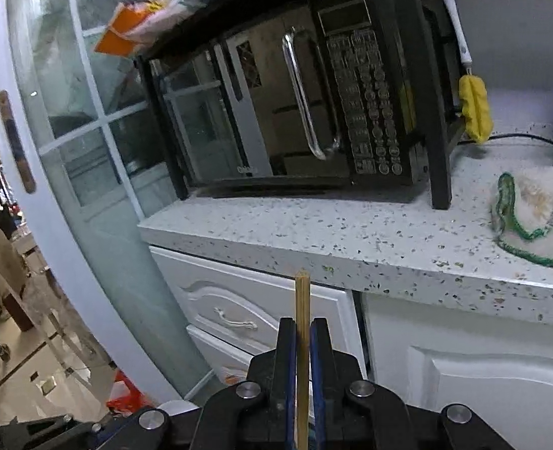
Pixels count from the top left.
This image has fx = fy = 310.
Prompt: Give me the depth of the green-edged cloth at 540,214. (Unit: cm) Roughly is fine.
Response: ~21 cm.

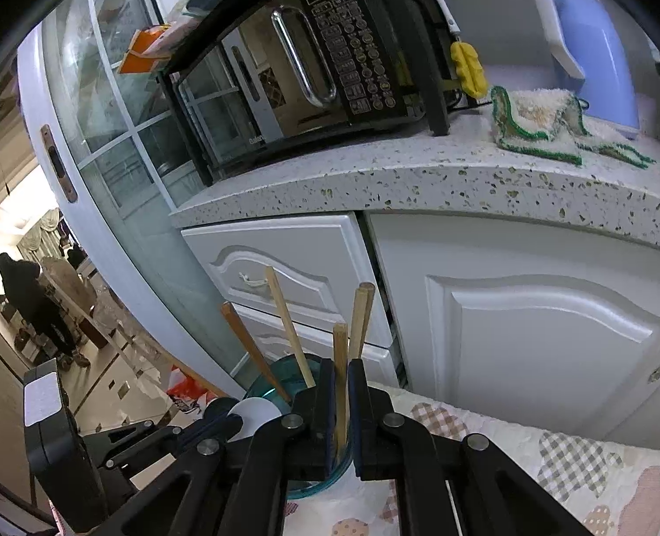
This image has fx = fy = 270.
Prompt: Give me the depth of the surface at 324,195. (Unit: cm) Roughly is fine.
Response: ~27 cm.

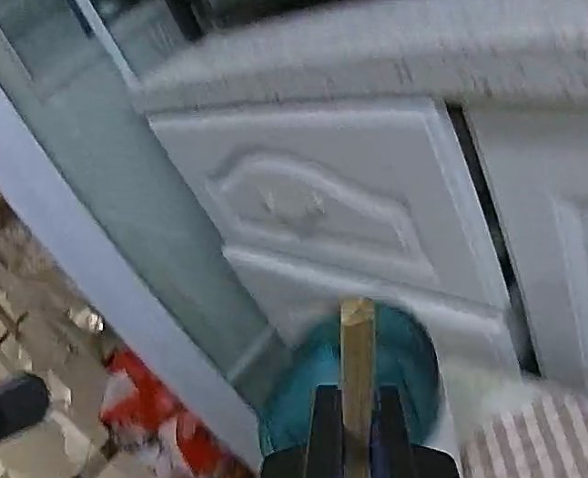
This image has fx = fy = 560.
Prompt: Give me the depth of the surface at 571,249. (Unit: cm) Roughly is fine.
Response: ~40 cm.

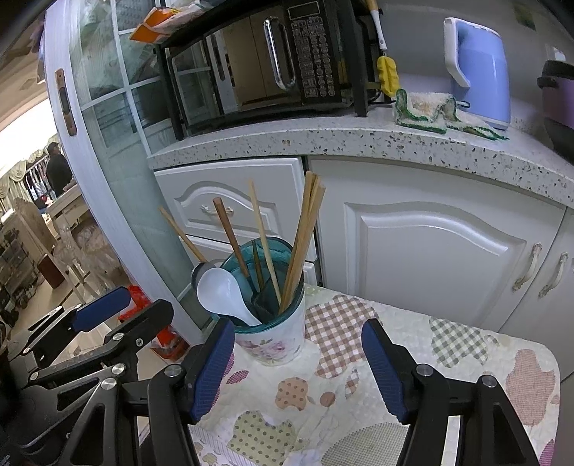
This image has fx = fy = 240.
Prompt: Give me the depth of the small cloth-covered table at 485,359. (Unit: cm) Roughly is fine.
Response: ~22 cm.

